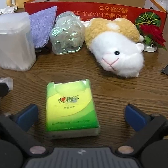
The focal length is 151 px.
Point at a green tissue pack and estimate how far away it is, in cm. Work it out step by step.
Location: (72, 106)
Edge pixels: (45, 111), (94, 106)
Size in the image = √((94 - 45)² + (111 - 106)²) = 49 px
Actual size ≈ 4.8 cm
Distance from the camera = focal length · actual size / size in the image = 151 · 4.8 / 49 = 14.8 cm
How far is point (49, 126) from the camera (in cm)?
12.7
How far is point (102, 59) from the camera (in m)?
0.187
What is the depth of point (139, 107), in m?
0.167
